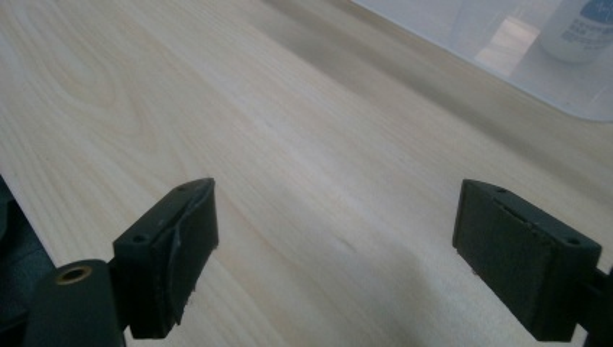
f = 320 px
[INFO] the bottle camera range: 5.8 in.
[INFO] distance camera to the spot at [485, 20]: 7.4 in.
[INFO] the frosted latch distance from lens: Not in the image.
